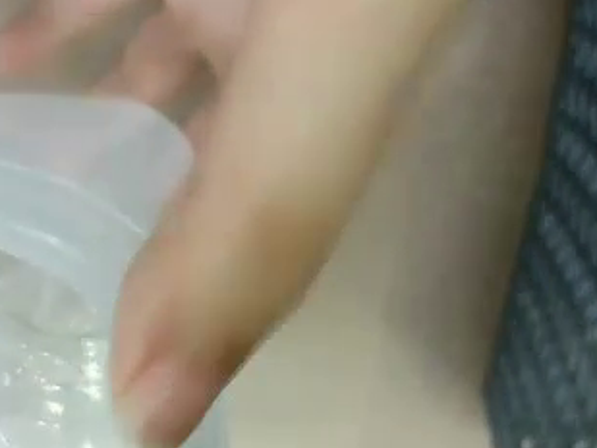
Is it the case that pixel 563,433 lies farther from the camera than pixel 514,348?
no
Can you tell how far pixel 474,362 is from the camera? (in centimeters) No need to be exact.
approximately 33 cm
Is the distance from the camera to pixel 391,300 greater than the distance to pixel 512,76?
yes
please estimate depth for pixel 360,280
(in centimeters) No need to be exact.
approximately 30 cm
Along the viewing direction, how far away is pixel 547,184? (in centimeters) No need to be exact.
approximately 27 cm
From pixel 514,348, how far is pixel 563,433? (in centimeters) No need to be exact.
approximately 7 cm
